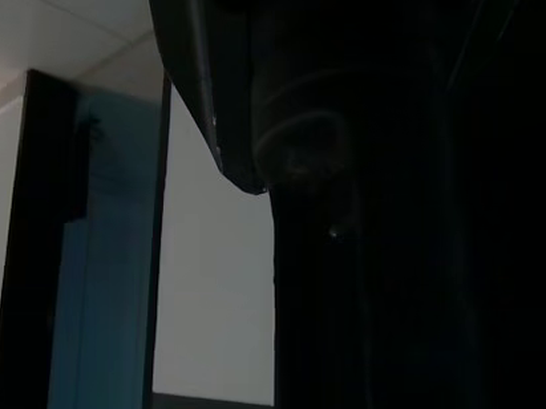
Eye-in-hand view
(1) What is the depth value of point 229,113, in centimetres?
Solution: 7.1 centimetres
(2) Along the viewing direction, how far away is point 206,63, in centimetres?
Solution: 6.7 centimetres
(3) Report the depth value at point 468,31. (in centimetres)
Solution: 6.7 centimetres
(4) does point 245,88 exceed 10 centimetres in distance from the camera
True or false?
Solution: false
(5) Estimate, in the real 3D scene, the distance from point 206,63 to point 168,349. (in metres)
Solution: 0.925 metres
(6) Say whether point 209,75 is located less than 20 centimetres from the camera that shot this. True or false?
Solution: true
